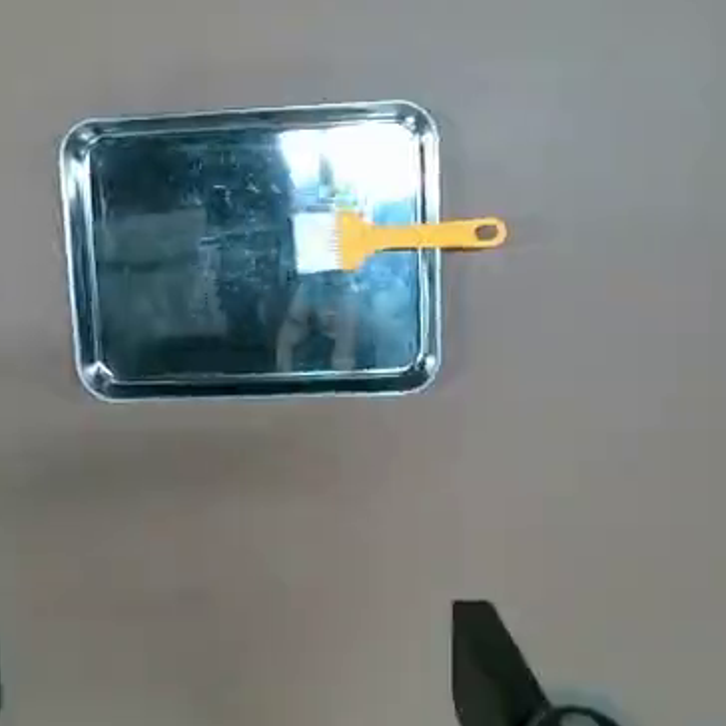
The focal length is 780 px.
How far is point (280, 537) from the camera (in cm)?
59.9
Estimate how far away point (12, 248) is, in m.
0.582
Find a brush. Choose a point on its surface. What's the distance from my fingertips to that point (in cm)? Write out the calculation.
Where the fingertips would meet: pixel (231, 606), depth ≈ 15.6 cm
Brush: pixel (336, 238), depth ≈ 55.6 cm
Ahead = object depth - fingertip depth = 55.6 - 15.6 = 40.0 cm
Right of the fingertips ≈ 5.3 cm
Down from the fingertips ≈ -12.5 cm
Distance = √(ahead² + right² + down²) = √(40.0² + 5.3² + (-12.5)²) = 42.2 cm
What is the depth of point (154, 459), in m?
0.598
